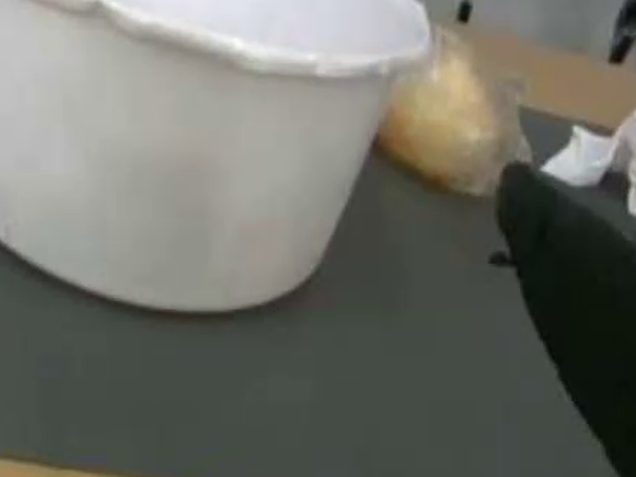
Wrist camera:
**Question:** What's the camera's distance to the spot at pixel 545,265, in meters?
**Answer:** Approximately 0.123 m.

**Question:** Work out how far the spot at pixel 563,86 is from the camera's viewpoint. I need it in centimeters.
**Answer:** Approximately 74.7 cm.

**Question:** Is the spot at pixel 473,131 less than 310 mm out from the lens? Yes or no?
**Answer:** No.

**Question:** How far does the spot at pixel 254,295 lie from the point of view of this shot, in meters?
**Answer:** Approximately 0.275 m.

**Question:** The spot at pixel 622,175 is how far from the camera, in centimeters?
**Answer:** Approximately 53.7 cm.

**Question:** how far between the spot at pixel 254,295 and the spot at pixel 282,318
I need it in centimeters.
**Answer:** Approximately 1.8 cm.

